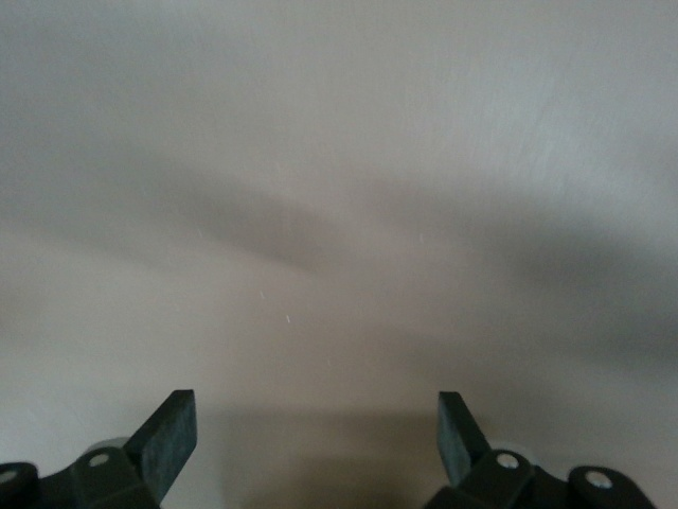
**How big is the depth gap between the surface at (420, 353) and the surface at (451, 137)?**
Around 5.8 cm.

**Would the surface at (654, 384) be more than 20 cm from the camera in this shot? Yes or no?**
Yes.

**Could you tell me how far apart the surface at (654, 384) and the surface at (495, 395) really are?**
Around 12.3 cm.

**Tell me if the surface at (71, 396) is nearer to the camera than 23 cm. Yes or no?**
No.

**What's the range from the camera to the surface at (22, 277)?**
Around 28.5 cm.

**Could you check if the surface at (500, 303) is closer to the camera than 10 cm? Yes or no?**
No.

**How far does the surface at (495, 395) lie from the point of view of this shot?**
Around 32.1 cm.

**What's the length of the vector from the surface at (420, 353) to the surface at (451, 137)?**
Around 15.6 cm.

